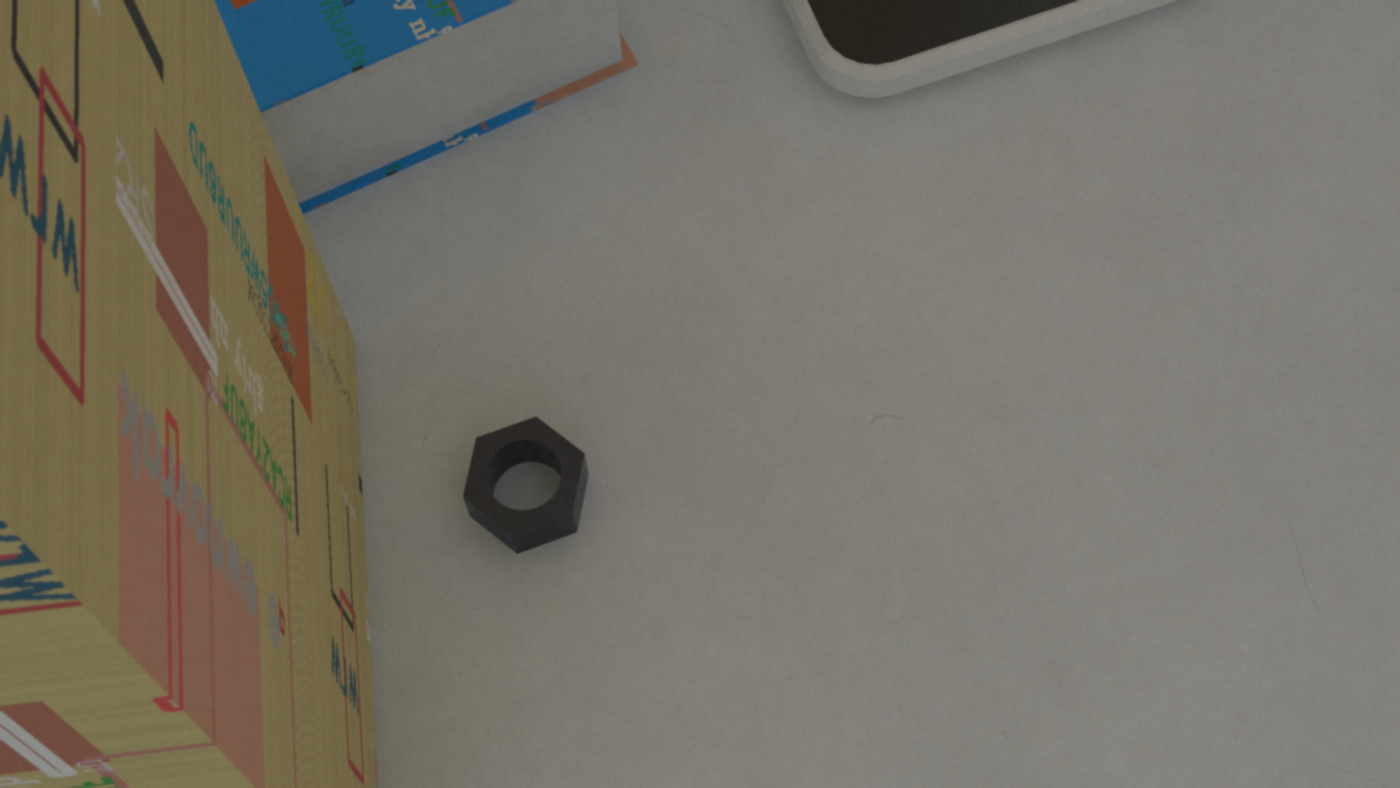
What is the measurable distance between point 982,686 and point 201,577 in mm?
133

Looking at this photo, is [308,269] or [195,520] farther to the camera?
[308,269]

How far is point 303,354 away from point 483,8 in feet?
0.215

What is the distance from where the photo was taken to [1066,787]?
289 mm

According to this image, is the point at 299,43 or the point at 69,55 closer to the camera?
the point at 69,55

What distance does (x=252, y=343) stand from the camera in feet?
0.775

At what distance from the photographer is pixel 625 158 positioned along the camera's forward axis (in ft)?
1.087

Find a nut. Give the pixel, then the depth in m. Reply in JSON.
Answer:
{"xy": [515, 452], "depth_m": 0.306}

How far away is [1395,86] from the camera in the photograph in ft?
1.092

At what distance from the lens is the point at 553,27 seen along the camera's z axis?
1.052ft

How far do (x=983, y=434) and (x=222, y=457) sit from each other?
0.133m

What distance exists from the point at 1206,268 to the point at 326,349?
13.3 centimetres

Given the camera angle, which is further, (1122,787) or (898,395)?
(898,395)

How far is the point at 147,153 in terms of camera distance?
195 mm

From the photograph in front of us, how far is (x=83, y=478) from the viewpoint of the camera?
16.1cm

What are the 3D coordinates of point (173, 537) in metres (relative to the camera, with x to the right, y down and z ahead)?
(-0.047, 0.013, 0.188)

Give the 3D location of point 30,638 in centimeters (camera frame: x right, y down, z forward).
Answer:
(-5.2, 1.9, 16.2)

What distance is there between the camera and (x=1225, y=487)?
30.6cm
